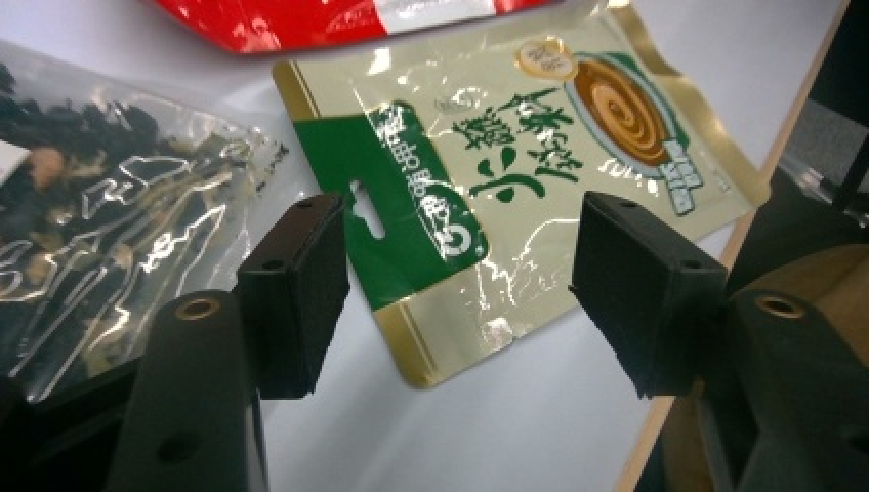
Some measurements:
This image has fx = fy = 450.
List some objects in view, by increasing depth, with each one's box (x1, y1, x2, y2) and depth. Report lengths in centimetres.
- clear plastic bag: [0, 43, 287, 400]; 13.0 cm
- green and gold packet: [275, 2, 769, 387]; 17.5 cm

